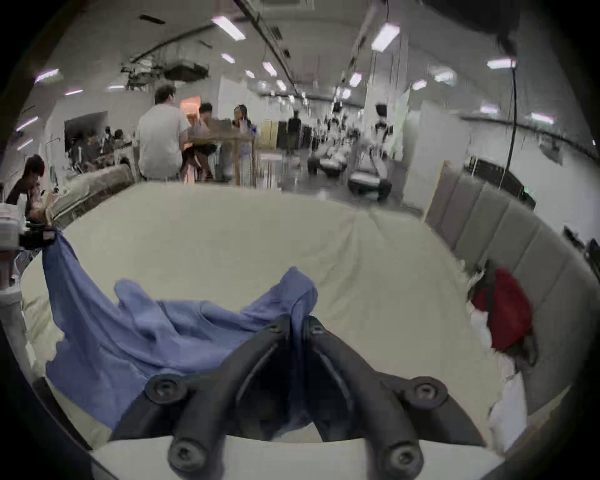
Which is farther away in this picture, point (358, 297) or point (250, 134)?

point (250, 134)

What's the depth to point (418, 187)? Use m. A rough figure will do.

2.4

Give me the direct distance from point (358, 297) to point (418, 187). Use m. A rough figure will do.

2.9

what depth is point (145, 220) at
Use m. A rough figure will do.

0.5

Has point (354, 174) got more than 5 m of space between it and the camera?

nope

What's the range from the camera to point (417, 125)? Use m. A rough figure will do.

2.0

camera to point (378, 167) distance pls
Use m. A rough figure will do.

2.5

